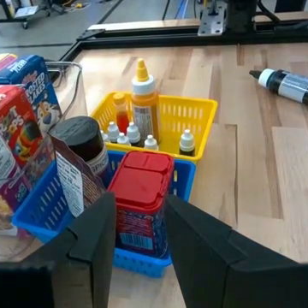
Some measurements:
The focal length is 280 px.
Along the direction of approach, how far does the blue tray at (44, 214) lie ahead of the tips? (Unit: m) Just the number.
0.160

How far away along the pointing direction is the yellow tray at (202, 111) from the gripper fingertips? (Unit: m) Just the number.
0.254

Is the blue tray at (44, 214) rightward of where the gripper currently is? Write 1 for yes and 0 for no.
0

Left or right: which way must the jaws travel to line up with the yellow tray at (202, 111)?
right

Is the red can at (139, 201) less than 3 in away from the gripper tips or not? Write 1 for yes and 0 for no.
0

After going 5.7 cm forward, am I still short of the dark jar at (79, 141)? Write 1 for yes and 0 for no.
1

